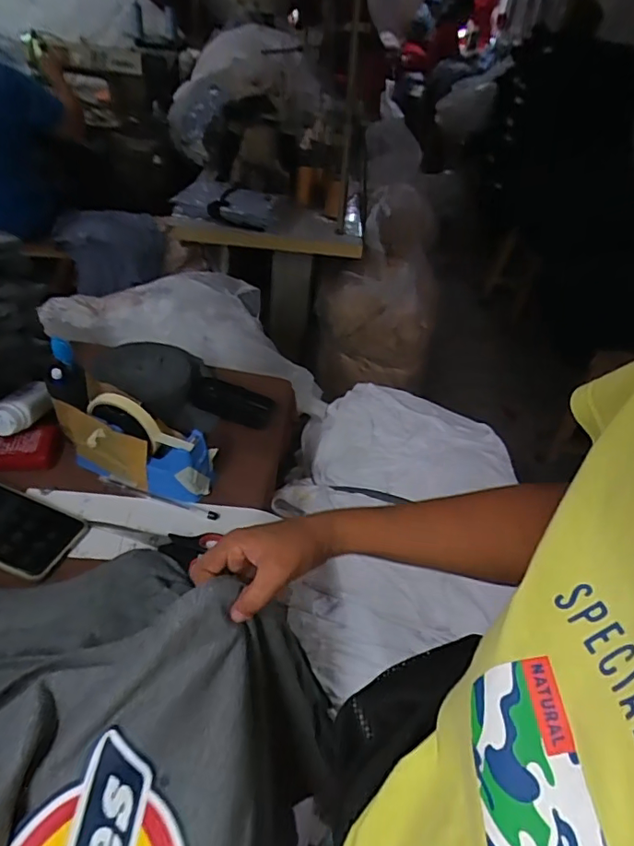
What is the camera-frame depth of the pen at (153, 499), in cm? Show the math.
Edge pixels: (102, 484), (219, 518)
Physical size across the view ≈ 13.7 cm
Size in pixels = √((219 − 102)² + (518 − 484)²) = 122 px
Focal length ≈ 520 px
Depth = focal length × physical size / size in pixels = 520 × 13.7 / 122 = 58.4 cm
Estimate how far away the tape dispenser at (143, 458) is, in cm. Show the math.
Edge pixels: (52, 402), (213, 467)
Physical size across the view ≈ 19.4 cm
Size in pixels = √((213 − 52)² + (467 − 402)²) = 174 px
Depth = focal length × physical size / size in pixels = 520 × 19.4 / 174 = 58.0 cm
